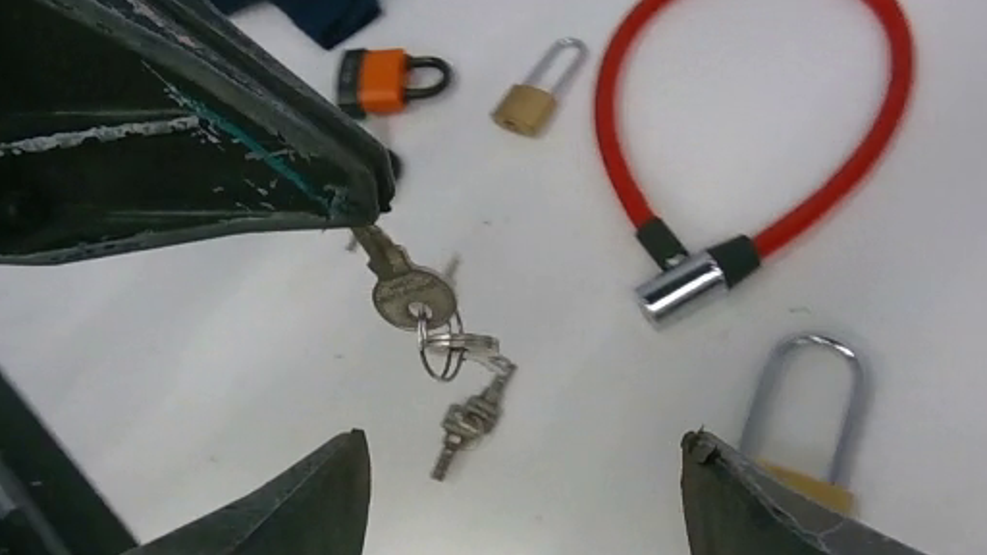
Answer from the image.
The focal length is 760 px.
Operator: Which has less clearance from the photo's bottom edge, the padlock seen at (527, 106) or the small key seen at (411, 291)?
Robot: The small key
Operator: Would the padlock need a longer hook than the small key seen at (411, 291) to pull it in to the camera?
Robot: Yes
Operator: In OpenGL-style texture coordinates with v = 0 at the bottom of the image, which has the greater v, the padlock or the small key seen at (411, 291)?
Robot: The padlock
